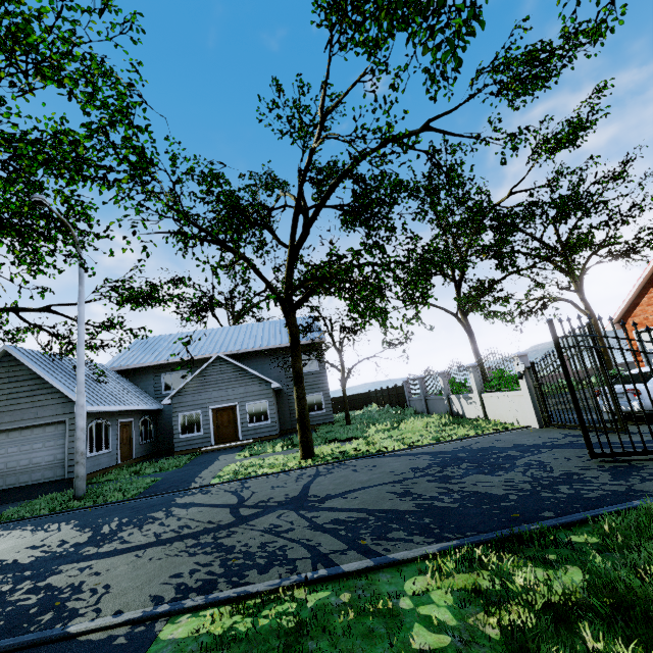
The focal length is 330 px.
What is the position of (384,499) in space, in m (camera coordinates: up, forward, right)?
(-3.34, 6.31, 1.11)

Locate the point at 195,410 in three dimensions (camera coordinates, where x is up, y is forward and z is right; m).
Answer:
(-5.09, 19.73, -7.92)

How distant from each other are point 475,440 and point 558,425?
8.35 ft

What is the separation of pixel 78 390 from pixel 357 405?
28.2 metres

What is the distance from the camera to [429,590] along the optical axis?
10.7 ft

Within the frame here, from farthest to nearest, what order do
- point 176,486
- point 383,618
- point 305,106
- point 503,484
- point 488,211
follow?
point 488,211
point 305,106
point 176,486
point 503,484
point 383,618

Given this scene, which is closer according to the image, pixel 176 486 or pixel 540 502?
pixel 540 502

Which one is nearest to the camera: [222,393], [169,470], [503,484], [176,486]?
[503,484]

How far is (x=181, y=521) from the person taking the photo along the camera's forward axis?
22.8 feet

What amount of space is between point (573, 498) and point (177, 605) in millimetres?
5658

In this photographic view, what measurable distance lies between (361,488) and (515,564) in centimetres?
421

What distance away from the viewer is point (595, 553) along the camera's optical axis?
3488mm

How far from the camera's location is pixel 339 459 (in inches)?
440

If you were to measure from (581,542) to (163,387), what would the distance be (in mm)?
23852

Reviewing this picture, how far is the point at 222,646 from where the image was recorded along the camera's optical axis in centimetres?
295

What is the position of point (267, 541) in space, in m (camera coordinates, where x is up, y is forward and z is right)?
(-3.43, 5.21, -0.94)

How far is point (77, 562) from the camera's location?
5.61 metres

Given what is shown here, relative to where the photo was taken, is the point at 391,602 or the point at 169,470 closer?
the point at 391,602

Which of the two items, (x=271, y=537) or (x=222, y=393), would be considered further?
(x=222, y=393)

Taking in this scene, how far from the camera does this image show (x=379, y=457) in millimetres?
10484

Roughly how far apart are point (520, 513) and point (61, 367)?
20.1m

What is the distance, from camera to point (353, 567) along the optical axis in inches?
155

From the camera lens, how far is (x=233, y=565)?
4.57m
